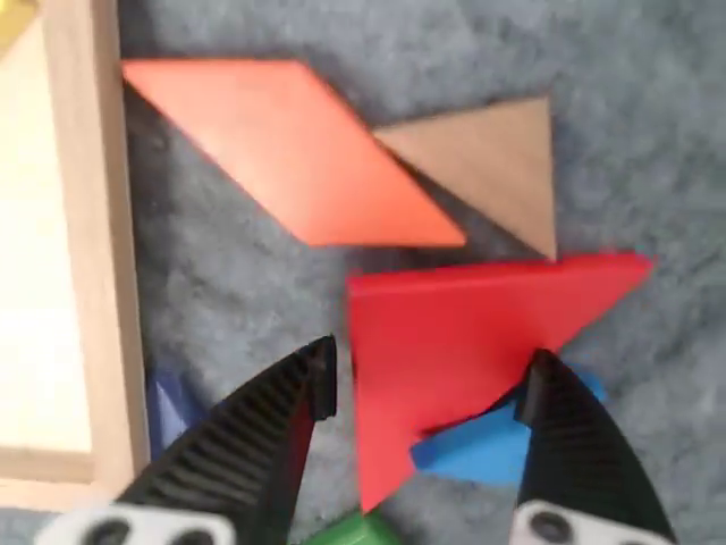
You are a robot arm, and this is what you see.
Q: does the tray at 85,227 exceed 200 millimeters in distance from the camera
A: no
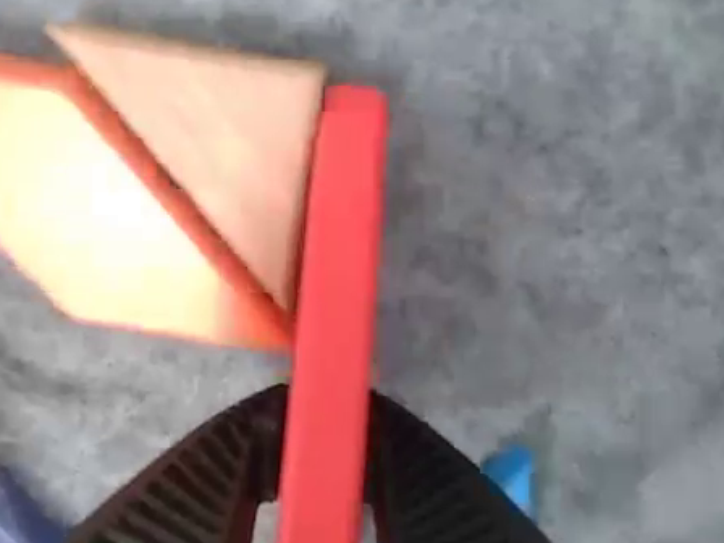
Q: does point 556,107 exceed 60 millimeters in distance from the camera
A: yes
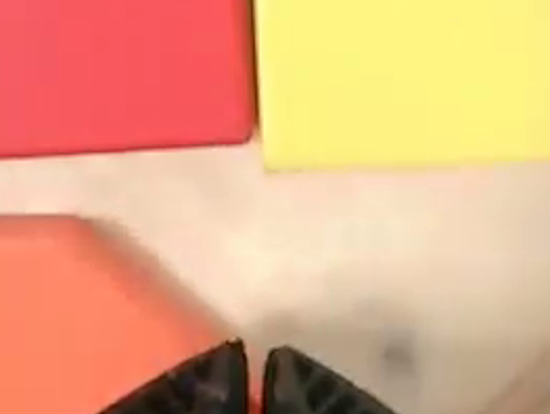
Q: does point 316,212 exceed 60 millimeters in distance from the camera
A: yes
